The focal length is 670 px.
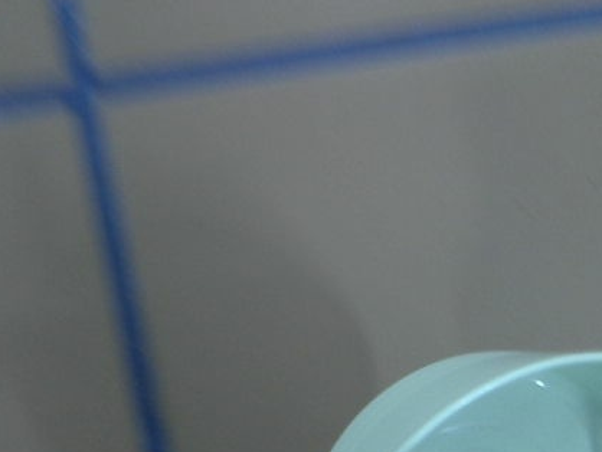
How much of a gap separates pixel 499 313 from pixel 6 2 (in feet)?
0.770

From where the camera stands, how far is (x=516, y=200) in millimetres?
284

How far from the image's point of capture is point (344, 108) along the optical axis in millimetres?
277

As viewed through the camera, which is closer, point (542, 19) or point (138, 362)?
point (138, 362)

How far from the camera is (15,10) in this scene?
0.263m

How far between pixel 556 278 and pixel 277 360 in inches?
4.75

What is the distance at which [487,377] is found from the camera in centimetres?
17.7

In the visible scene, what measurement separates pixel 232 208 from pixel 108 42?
0.272 feet

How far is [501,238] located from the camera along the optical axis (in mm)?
282

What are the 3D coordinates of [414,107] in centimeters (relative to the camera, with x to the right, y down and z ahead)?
(4.6, -4.9, 28.1)

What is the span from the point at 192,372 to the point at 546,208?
160 millimetres

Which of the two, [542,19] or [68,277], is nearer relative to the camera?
[68,277]

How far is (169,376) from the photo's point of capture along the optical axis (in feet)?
0.852

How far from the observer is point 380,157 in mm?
278

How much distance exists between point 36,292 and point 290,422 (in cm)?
11.2

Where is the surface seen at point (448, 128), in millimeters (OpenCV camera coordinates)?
(61, -40, 282)

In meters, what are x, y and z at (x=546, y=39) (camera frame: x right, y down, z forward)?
(0.103, -0.078, 0.291)

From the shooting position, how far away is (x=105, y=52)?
0.267 m

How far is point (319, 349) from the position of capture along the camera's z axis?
0.268 metres

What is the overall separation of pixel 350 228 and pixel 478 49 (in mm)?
93

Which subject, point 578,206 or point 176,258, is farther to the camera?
point 578,206
